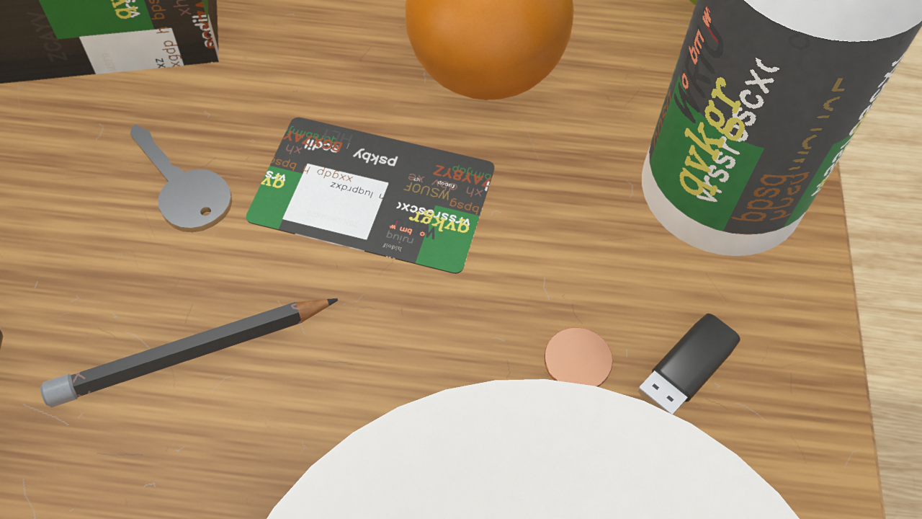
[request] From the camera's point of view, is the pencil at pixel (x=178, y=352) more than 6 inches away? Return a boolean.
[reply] true
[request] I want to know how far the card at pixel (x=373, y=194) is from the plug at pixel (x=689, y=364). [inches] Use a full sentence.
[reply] A string stretched from the card at pixel (x=373, y=194) to the plug at pixel (x=689, y=364) would measure 5 inches.
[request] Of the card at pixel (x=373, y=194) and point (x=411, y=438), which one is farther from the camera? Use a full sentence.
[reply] Seen from the camera, of point (x=411, y=438) and the card at pixel (x=373, y=194) the further one is the card at pixel (x=373, y=194).
